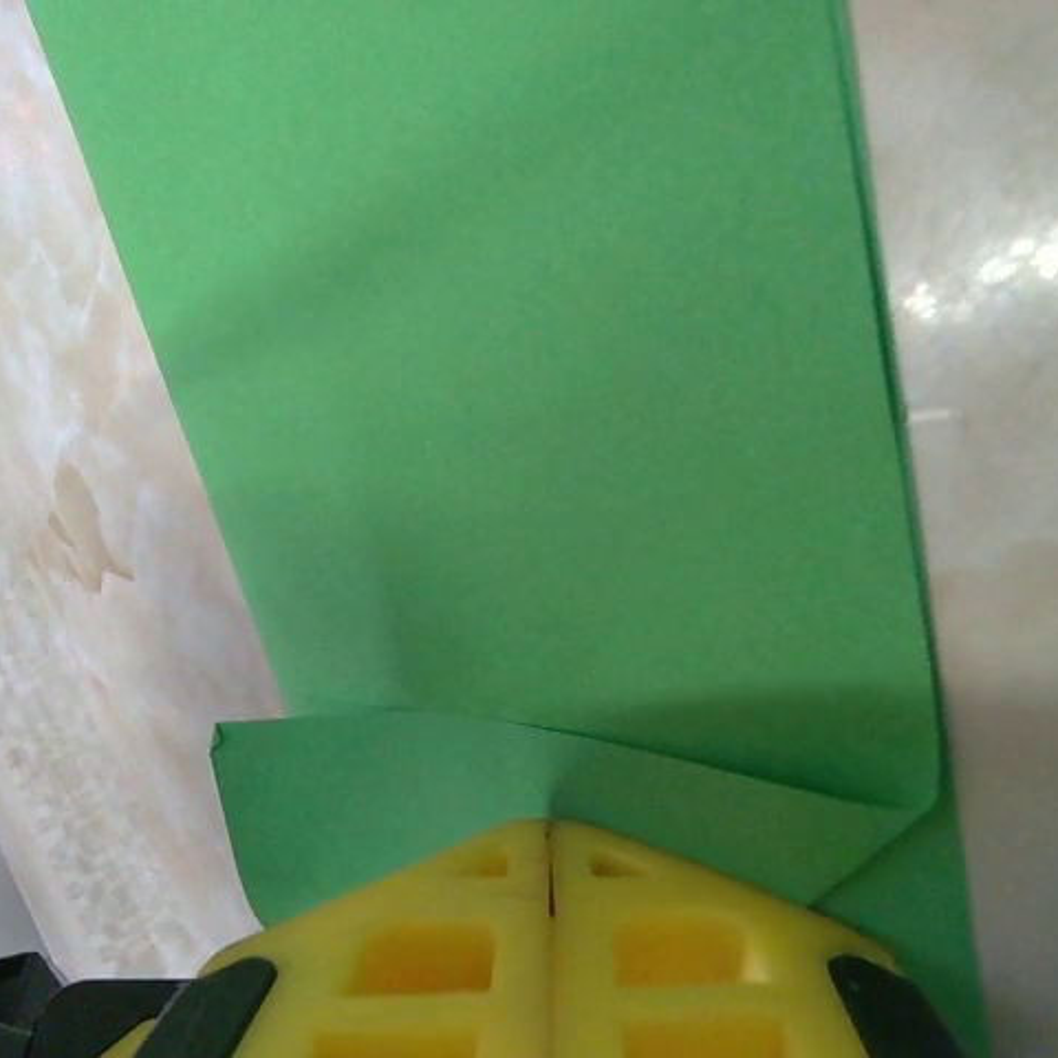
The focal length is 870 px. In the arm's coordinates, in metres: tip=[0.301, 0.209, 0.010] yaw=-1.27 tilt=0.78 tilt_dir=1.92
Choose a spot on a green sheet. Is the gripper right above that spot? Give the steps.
Green sheet: at (505, 285)
Spot straight below the gripper: (559, 856)
Error right in the picture ~ -0.006 m
Error up in the picture ~ 0.061 m
Picture right, in the arm's axes = (cos(yaw), sin(yaw)) = (cos(-1.27), sin(-1.27)) = (0.296, -0.955)
Picture up, in the arm's axes = (-sin(yaw), cos(yaw)) = (0.955, 0.296)
Move = error right * picture right + error up * picture up = -0.006 * (0.296, -0.955) + 0.061 * (0.955, 0.296) = (0.056, 0.024) m
Goal = tip + move = (0.301, 0.209) + (0.056, 0.024) = (0.357, 0.233) m
Distance to move = sqrt(0.056**2 + 0.024**2) = 0.061 m
Lined up (within 0.02 m)? 0.061 >= 0.02, so no
